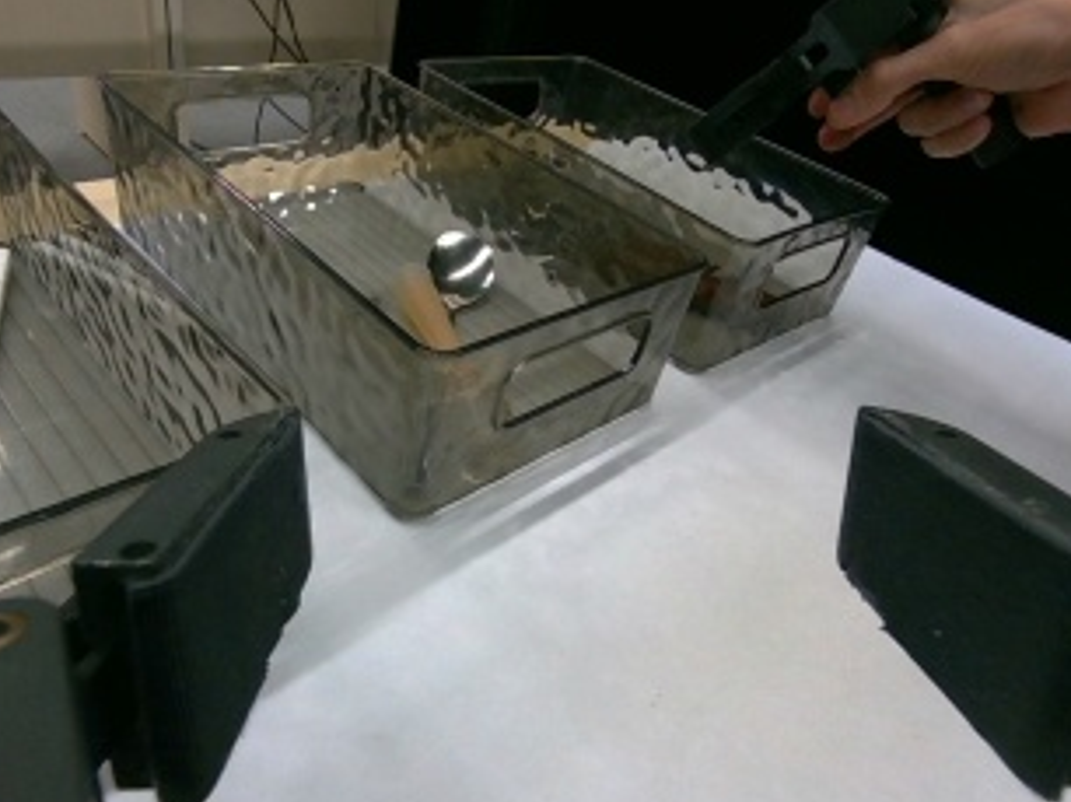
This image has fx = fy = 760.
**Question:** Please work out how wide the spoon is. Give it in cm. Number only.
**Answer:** 3.0

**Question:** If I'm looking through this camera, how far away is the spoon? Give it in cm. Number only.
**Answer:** 37.9

